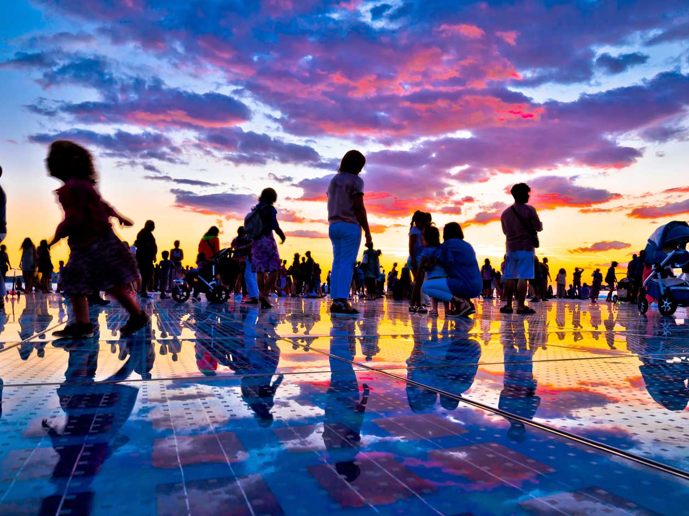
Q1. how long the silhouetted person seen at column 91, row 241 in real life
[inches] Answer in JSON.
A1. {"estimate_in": 50.7}

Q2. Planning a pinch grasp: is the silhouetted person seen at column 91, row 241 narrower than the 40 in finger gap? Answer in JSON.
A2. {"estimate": true}

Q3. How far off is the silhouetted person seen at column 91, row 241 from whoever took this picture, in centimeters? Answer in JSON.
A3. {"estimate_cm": 413.2}

